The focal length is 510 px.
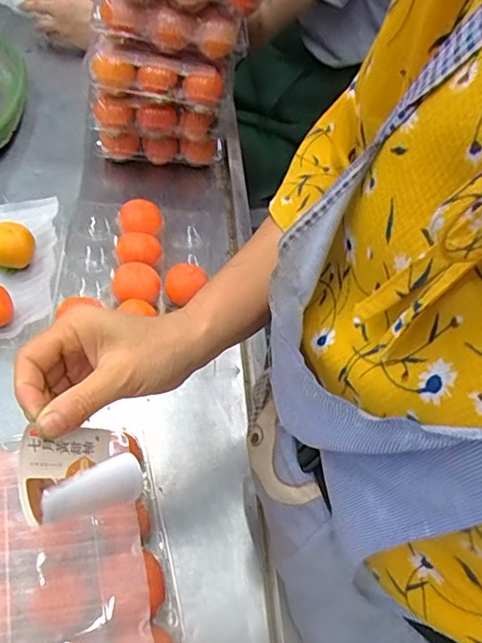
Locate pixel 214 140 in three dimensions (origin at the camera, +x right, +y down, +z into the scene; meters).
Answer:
(-0.042, -0.227, 0.711)

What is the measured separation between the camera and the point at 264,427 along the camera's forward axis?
0.38 m

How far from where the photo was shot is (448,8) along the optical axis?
0.26 meters

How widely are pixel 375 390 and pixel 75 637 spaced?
257 mm

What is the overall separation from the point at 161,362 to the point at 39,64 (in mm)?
759

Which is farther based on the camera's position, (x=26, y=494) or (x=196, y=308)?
(x=196, y=308)

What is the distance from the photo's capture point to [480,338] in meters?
0.19

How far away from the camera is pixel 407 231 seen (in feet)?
0.75

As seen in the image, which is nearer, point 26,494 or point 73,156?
point 26,494

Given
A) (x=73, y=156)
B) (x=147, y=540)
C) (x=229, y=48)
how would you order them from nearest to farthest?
(x=147, y=540), (x=229, y=48), (x=73, y=156)

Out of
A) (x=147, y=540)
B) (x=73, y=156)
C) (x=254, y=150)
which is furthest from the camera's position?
(x=254, y=150)

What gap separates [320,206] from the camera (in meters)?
0.27

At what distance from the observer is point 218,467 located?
1.517ft

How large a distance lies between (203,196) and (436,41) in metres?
0.46

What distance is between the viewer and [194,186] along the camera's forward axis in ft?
2.36

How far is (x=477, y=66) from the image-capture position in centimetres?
21.1

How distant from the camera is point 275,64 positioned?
975mm

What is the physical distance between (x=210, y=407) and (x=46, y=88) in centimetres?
61.4

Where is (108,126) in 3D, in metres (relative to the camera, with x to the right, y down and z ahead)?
(-0.169, -0.234, 0.660)

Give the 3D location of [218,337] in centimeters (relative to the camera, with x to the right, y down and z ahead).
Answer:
(-1.7, 1.3, 33.3)

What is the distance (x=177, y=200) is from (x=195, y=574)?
46.4cm

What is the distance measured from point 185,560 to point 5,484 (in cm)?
15.9

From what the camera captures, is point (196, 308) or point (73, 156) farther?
point (73, 156)
